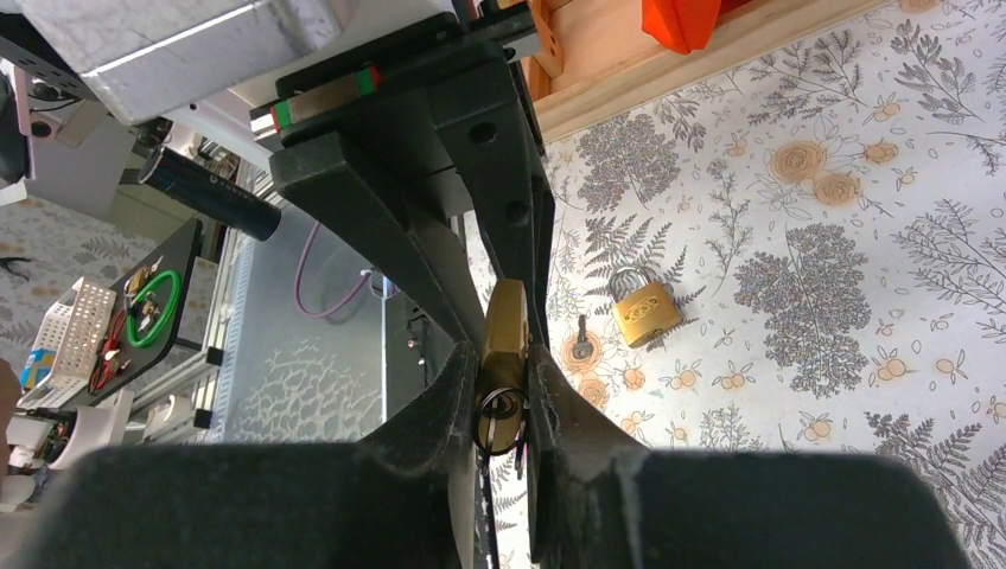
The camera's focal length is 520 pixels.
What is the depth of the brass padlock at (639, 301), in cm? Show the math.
Actual span ≈ 4.7 cm
Opposite edges: (614, 317), (663, 287)
Span in pixels = √((663 − 614)² + (317 − 287)²) = 57 px
Distance = focal length × actual span / span in pixels = 520 × 4.7 / 57 = 42.9 cm
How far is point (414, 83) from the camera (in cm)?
12.7
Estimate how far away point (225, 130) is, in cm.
43.2
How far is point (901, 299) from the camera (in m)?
0.337
